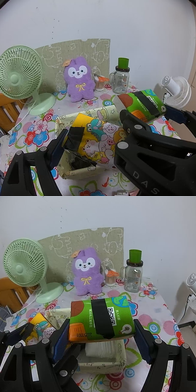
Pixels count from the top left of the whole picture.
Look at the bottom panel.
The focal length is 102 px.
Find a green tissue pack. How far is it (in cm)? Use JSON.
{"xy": [101, 318], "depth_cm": 10.7}
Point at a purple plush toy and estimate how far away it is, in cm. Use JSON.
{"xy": [88, 273], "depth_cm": 42.7}
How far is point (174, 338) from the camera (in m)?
0.24
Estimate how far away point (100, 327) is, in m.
0.10
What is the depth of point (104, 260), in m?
0.51
